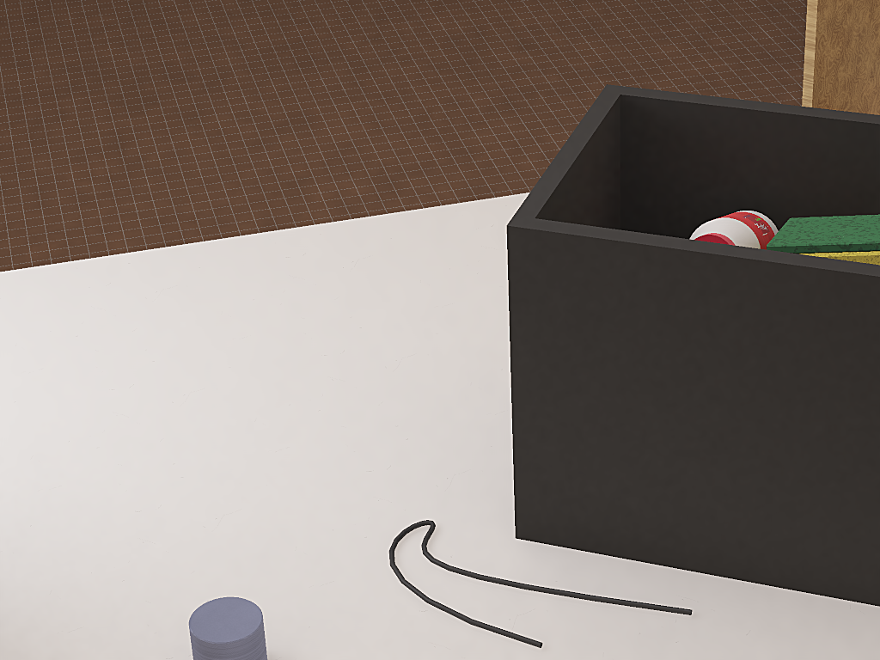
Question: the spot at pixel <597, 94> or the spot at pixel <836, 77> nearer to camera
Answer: The spot at pixel <836, 77>, it seems.

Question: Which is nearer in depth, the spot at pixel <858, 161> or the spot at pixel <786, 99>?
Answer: It looks like the spot at pixel <858, 161> is nearer.

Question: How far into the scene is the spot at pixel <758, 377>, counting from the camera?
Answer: 1.18m, roughly.

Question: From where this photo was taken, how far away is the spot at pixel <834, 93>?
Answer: About 1.49m from the camera.

